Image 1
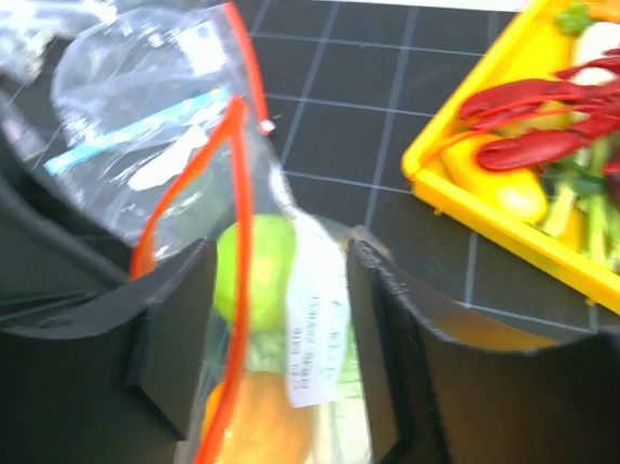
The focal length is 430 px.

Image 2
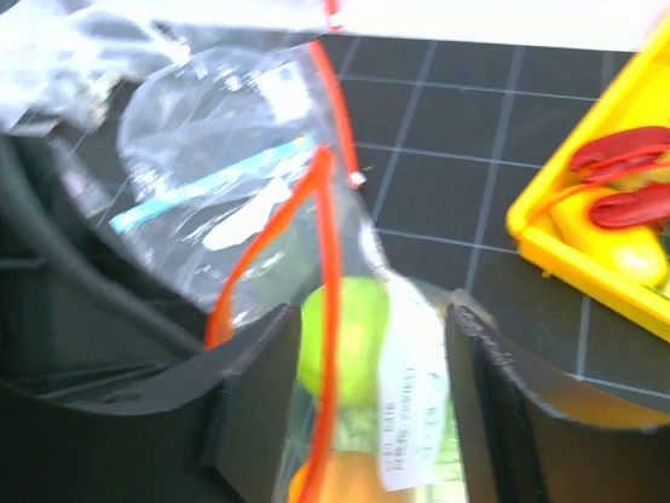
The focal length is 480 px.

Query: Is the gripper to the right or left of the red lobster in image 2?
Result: left
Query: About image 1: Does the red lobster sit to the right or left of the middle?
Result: right
